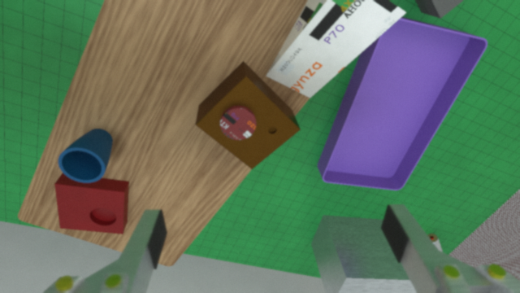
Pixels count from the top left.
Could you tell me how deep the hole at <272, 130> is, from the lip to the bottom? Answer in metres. About 0.004m
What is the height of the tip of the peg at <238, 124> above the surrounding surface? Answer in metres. About 0.006m
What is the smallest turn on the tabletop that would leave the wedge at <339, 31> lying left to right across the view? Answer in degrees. About 62°
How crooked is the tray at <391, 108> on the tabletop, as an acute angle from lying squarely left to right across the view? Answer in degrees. About 78°
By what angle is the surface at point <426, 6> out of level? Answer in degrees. About 90°
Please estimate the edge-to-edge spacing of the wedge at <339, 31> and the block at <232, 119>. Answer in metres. About 0.006m
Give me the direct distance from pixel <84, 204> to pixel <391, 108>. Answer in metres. About 0.404m
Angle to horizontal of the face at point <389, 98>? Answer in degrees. About 0°
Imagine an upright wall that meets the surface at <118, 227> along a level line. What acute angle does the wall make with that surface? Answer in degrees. About 90°
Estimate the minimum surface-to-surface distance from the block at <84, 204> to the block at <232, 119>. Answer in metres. About 0.147m
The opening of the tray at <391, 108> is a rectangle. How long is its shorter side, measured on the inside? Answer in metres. About 0.116m
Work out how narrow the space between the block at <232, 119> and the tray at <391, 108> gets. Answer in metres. About 0.057m
